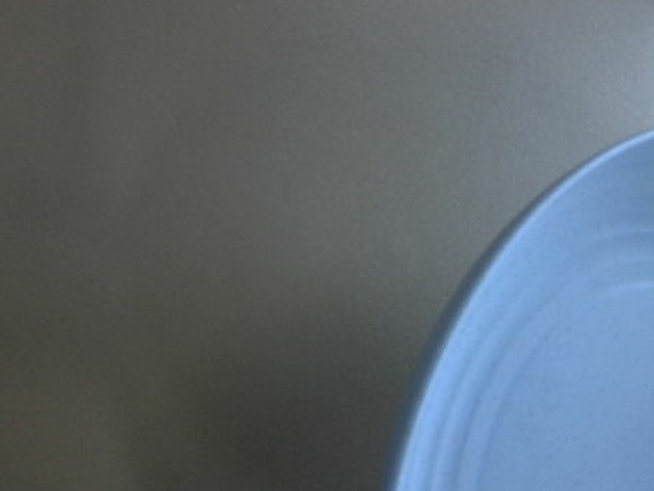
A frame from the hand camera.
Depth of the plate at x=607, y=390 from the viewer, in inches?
about 7.9 inches
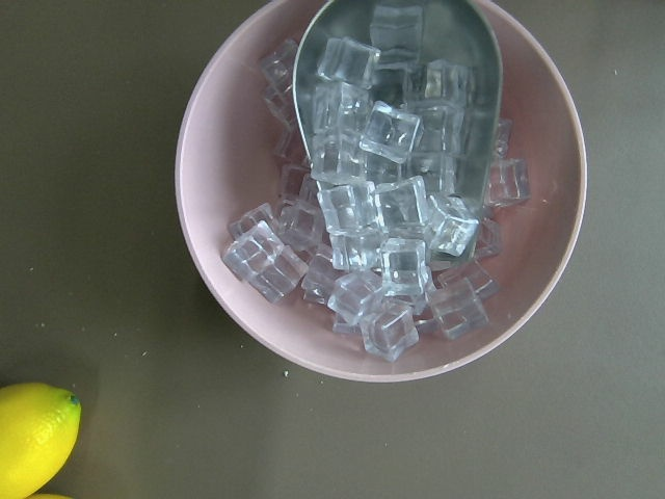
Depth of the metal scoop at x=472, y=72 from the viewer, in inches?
about 9.1 inches
